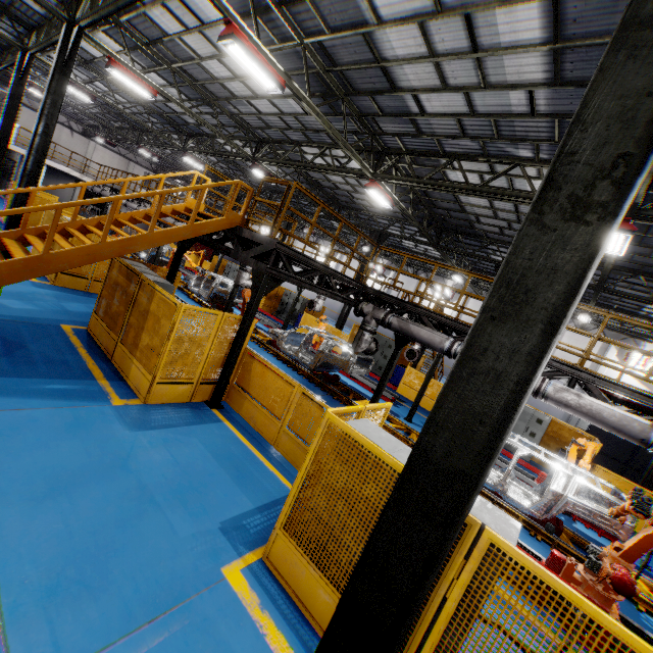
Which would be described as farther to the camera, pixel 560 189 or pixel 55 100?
pixel 55 100

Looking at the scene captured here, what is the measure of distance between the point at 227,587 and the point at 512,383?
13.3 ft

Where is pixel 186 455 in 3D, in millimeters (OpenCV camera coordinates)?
(-2471, 2273, 5750)

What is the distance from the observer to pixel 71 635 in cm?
289

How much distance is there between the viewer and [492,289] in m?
2.07

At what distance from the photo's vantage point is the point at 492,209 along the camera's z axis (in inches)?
521

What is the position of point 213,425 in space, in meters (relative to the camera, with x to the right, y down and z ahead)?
(-2.42, 2.13, 7.00)

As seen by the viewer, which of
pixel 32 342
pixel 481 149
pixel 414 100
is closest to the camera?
pixel 32 342

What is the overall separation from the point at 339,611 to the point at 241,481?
377cm

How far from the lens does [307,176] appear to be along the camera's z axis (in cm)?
1941

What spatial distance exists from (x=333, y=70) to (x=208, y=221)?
5.53m

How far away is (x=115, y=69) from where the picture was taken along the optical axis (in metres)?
11.4

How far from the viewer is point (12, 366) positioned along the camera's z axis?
20.1 ft

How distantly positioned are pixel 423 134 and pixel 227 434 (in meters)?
10.2

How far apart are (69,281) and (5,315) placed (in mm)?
4262

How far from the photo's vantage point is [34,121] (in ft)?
103

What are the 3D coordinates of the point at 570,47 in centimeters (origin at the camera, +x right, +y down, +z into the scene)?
(423, -483, 565)

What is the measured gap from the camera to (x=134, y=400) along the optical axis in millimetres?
6707

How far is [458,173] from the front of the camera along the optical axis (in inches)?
460

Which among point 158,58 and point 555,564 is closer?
point 555,564

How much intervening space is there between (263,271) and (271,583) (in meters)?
5.59

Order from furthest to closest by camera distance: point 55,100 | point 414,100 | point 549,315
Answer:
point 55,100, point 414,100, point 549,315

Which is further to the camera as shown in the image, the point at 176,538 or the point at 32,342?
the point at 32,342
